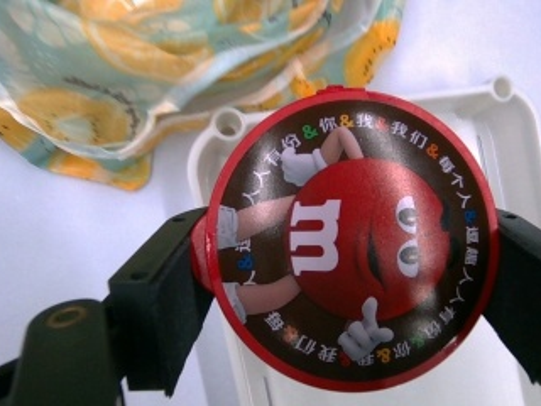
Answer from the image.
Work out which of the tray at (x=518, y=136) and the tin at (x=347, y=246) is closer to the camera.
the tin
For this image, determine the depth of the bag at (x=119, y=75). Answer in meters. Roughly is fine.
0.15 meters
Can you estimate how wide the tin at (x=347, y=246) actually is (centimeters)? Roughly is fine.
6 centimeters
